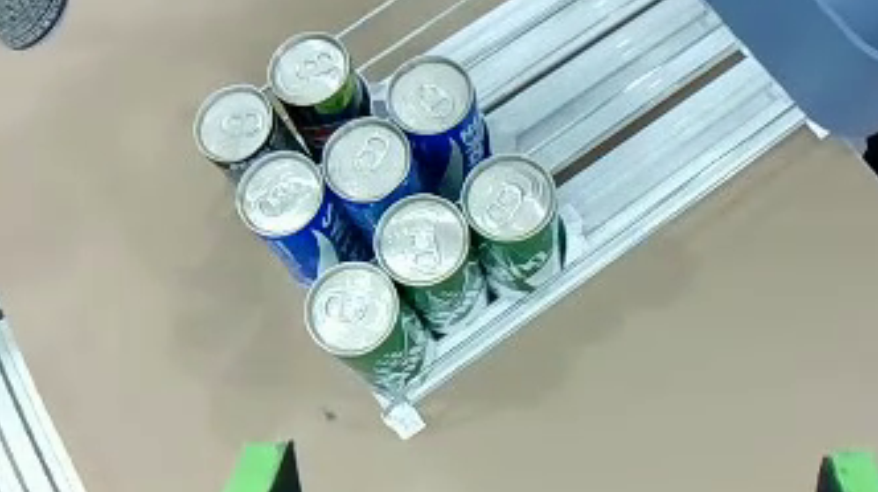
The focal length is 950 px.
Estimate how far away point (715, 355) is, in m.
0.622
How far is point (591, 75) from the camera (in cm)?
69.2
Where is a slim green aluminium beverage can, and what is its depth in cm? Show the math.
Location: (509, 202)
Opposite edges: (481, 234), (555, 208)
Size in pixels = √((555 - 481)² + (234 - 208)²) = 78 px
Physical size ≈ 4.3 cm
Distance from the camera = focal length · physical size / size in pixels = 950 · 4.3 / 78 = 52.4 cm
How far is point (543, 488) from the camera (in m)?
0.598
